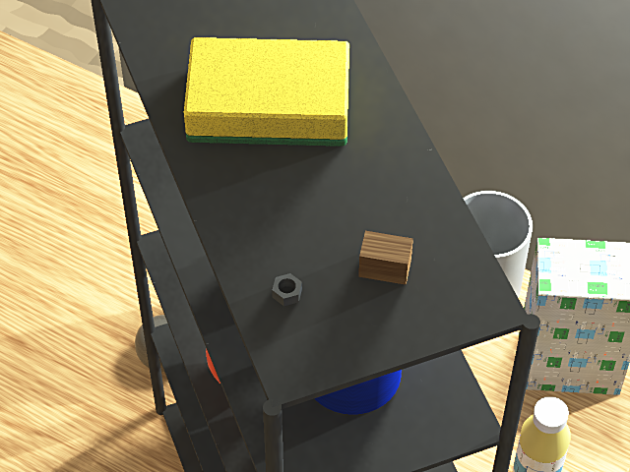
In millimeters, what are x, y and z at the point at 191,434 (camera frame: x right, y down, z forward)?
(-107, 172, 1374)

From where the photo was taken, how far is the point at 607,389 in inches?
61.50

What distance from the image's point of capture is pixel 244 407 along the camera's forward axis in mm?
1063

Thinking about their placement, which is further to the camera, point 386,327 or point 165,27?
point 165,27

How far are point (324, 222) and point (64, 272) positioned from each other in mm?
731

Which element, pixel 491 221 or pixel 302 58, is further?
pixel 491 221

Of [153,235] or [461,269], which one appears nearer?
[461,269]

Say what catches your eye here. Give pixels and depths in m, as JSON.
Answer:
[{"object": "box", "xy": [580, 316], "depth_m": 1.460}, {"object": "block", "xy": [385, 258], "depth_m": 0.934}]

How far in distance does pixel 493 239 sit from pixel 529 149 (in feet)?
1.16

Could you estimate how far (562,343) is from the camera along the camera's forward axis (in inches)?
59.04

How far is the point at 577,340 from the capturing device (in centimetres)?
149.4

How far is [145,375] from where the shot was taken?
1582mm

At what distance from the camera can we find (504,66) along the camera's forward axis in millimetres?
1878

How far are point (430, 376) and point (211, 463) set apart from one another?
341 millimetres

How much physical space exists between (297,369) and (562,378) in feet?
2.25

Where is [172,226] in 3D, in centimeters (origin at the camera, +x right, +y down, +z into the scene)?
(-10.3, -0.7, 115.1)

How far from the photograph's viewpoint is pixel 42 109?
178.6cm

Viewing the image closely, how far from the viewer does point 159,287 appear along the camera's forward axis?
50.87 inches
